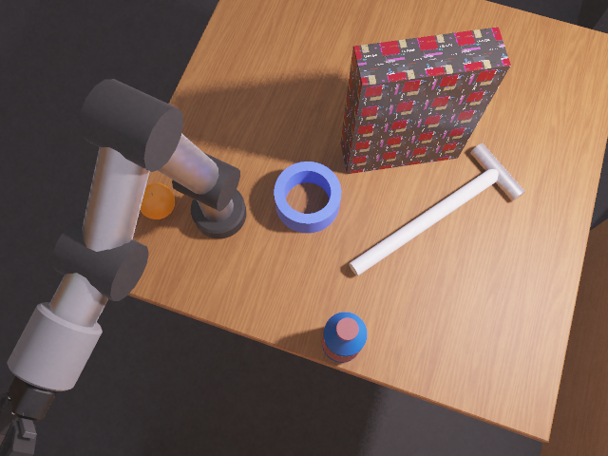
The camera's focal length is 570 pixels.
Pick the farther one: the hammer at pixel (444, 208) or the bottle at pixel (344, 336). Reply in plain English. The hammer sits farther back.
Let me know the depth of pixel (477, 115). (in centimetres) Reply in plain English. Close to 86.2 centimeters.
In this picture, how far from the camera is pixel (118, 306)? (in centimetres) Reply in plain English. 181.1 centimeters from the camera.
